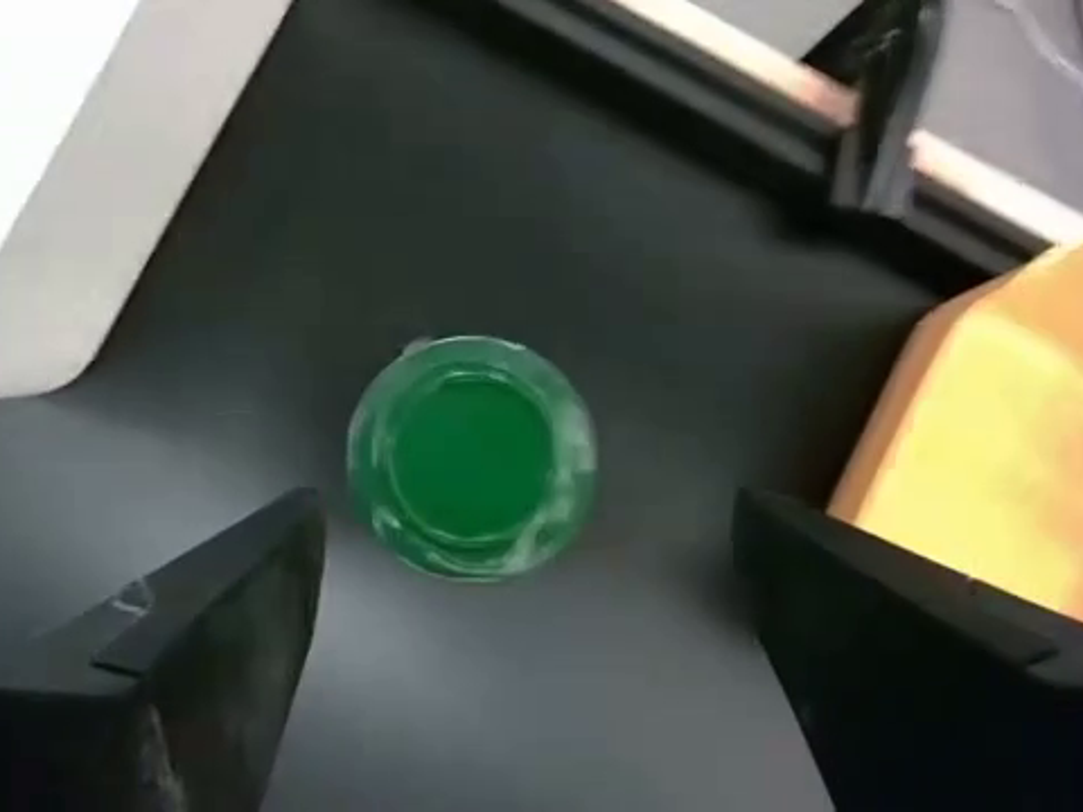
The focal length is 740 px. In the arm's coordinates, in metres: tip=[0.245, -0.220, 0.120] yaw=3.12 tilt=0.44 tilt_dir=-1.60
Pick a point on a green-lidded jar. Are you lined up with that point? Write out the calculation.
Green-lidded jar: at (472, 459)
Where the gripper would land: (535, 513)
Gap right in the picture ≈ -0.011 m
Gap up in the picture ≈ 0.010 m
Picture right, in the arm's axes = (cos(yaw), sin(yaw)) = (cos(3.12), sin(3.12)) = (-1.000, 0.022)
Picture up, in the arm's axes = (-sin(yaw), cos(yaw)) = (-0.022, -1.000)
Move = gap right × picture right + gap up × picture up = -0.011 × (-1.000, 0.022) + 0.010 × (-0.022, -1.000) = (0.011, -0.010) m
Goal = tip + move = (0.245, -0.220) + (0.011, -0.010) = (0.256, -0.230) m
Distance to move = √(0.011² + (-0.010)²) = 0.015 m
Lined up (within 0.02 m)? 0.015 < 0.02, so yes
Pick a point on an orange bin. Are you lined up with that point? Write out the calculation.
Orange bin: at (1045, 440)
Where the gripper would land: (535, 513)
Gap right in the picture ≈ 0.181 m
Gap up in the picture ≈ 0.017 m
Picture right, in the arm's axes = (cos(yaw), sin(yaw)) = (cos(3.12), sin(3.12)) = (-1.000, 0.022)
Picture up, in the arm's axes = (-sin(yaw), cos(yaw)) = (-0.022, -1.000)
Move = gap right × picture right + gap up × picture up = 0.181 × (-1.000, 0.022) + 0.017 × (-0.022, -1.000) = (-0.181, -0.013) m
Goal = tip + move = (0.245, -0.220) + (-0.181, -0.013) = (0.064, -0.233) m
Distance to move = √((-0.181)² + (-0.013)²) = 0.181 m
Lined up (within 0.02 m)? 0.181 ≥ 0.02, so no
